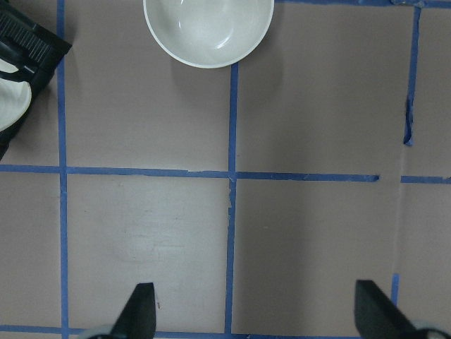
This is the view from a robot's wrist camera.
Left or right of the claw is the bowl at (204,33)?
left
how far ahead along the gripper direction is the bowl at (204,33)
~30.0 cm
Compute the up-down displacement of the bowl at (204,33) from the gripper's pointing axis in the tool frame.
20.7 cm up
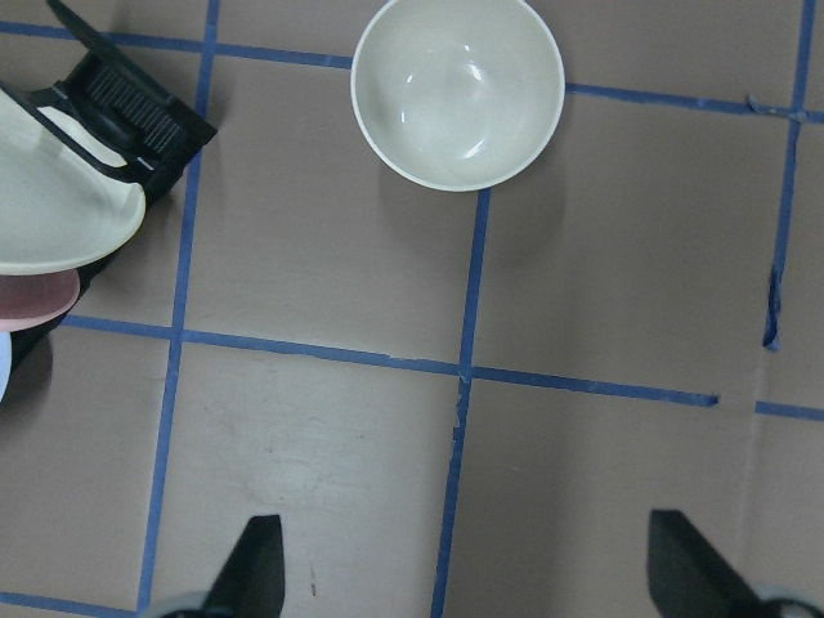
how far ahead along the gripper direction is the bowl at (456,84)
~34.5 cm
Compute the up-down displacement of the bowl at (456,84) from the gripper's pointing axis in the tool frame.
20.2 cm up
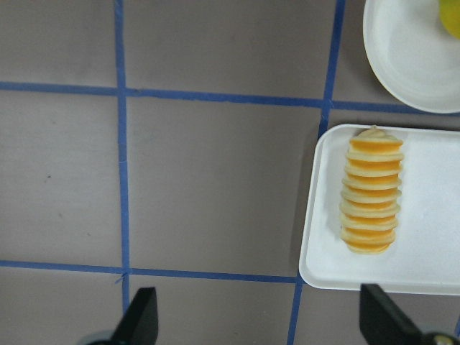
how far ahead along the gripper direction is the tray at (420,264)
~27.7 cm
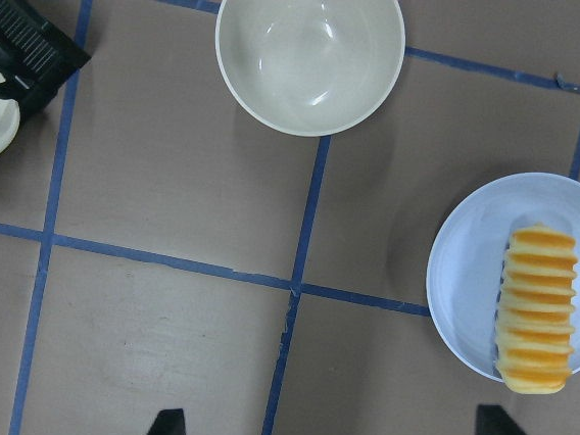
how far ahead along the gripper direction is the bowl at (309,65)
~29.6 cm
